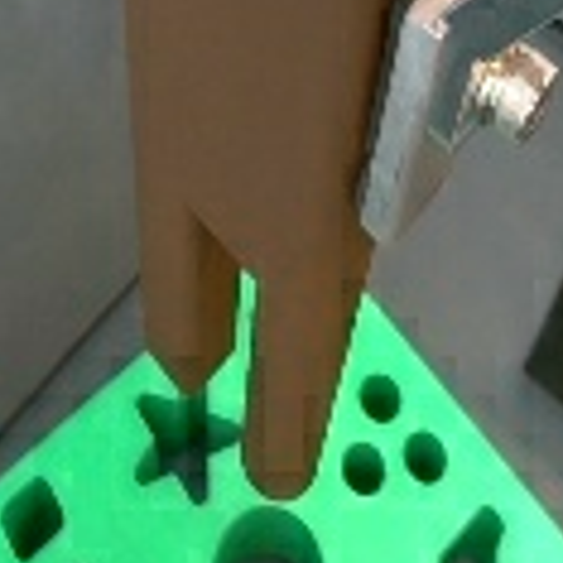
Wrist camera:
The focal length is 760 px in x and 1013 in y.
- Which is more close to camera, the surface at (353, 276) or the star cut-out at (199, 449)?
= surface at (353, 276)
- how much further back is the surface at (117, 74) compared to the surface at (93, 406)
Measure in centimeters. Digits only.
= 7.2
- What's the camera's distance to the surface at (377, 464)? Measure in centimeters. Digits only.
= 39.8
